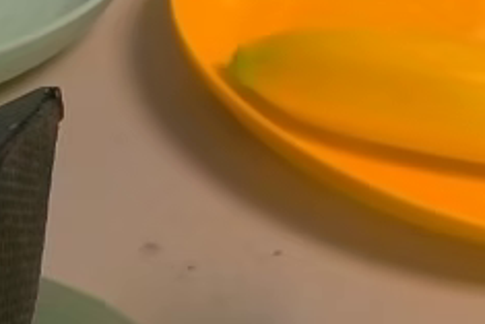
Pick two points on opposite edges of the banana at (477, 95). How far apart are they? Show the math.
True span ≈ 3.0 cm
Edges: (476, 43), (480, 163)
Apparent span = √((480 − 476)² + (163 − 43)²) = 120 px
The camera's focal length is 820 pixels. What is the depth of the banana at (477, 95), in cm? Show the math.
Distance from the camera = focal length × true span ÷ apparent span = 820 × 3.0 ÷ 120 = 20.5 cm
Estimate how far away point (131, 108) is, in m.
0.218
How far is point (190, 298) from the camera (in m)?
0.169
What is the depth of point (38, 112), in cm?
11.5
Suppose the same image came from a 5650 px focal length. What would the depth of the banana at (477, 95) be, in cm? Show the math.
Distance from the camera = focal length × true span ÷ apparent span = 5650 × 3.0 ÷ 120 = 141.2 cm
